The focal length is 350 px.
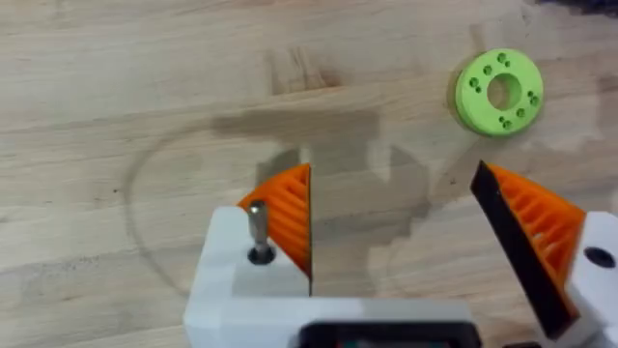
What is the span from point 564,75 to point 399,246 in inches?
10.83

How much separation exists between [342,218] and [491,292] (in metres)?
0.189

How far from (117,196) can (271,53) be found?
0.224 metres

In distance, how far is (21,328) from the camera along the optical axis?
1.192ft

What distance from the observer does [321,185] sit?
1.262 ft

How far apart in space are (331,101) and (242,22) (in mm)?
129

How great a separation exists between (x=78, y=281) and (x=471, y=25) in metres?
0.511

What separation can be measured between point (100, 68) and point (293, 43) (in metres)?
0.205

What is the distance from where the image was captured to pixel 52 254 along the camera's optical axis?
36.6 centimetres

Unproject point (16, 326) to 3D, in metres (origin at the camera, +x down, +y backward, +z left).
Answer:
(0.153, -0.363, 0.299)

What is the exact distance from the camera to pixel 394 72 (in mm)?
392

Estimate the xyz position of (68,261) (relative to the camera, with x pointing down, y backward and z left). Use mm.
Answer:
(87, -367, 249)

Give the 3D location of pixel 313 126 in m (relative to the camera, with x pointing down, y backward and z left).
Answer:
(-0.056, -0.385, -0.008)

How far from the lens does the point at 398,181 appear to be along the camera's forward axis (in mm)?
391

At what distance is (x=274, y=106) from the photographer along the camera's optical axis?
0.383 m

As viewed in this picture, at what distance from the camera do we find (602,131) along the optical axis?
0.407 metres

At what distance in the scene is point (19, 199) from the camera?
36.4 cm

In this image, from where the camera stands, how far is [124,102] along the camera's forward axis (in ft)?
1.221
